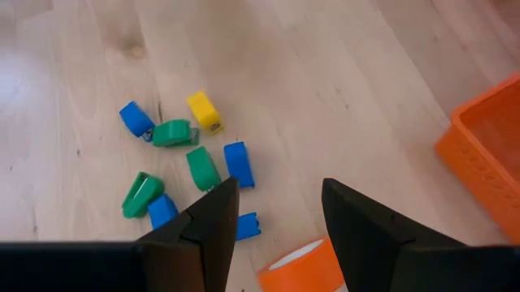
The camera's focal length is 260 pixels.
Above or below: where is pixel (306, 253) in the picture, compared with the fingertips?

below

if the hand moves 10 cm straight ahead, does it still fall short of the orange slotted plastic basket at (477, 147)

no

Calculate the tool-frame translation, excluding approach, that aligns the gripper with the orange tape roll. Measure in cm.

right 2 cm, then down 6 cm

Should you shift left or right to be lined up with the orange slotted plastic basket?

right

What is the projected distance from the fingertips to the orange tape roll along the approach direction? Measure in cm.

2 cm

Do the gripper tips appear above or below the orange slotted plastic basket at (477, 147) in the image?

below

